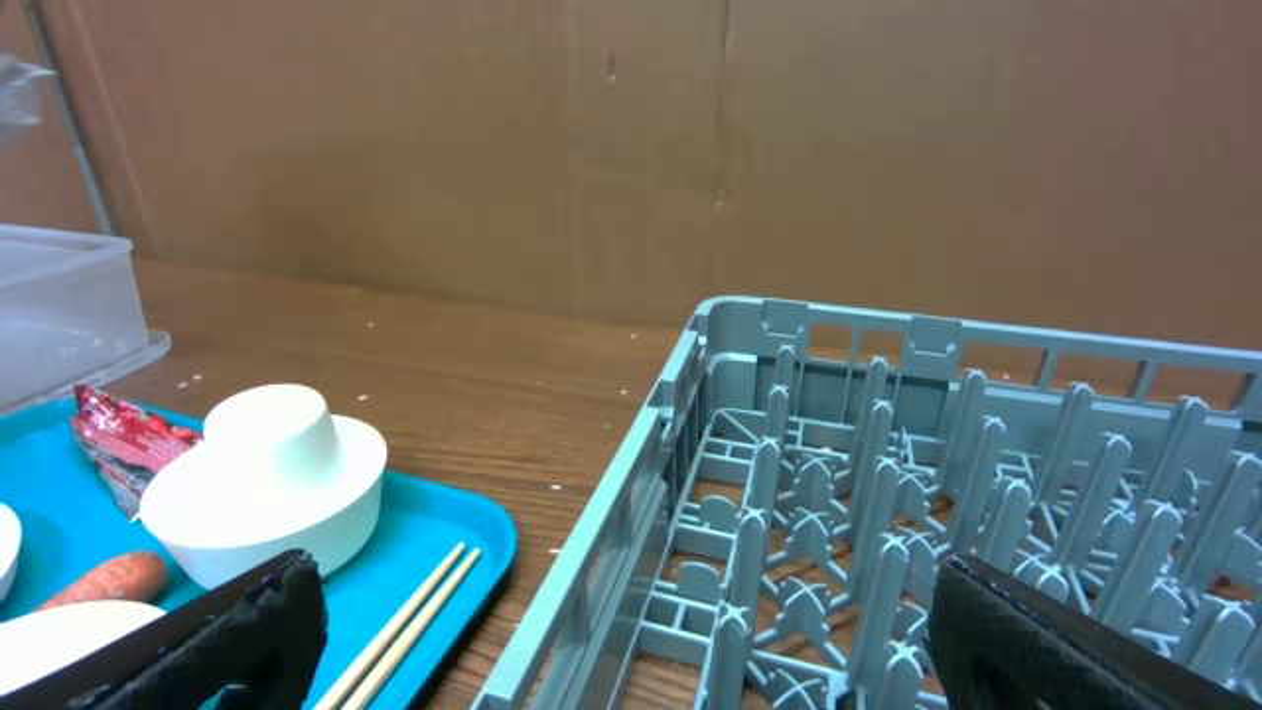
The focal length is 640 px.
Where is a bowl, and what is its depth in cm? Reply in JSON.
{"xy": [269, 492], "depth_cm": 31.9}
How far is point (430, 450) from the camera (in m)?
0.457
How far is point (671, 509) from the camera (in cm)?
35.8
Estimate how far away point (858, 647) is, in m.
0.249
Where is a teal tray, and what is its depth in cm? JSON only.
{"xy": [75, 531], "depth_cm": 37.3}
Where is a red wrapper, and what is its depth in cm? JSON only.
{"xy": [129, 440], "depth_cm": 40.5}
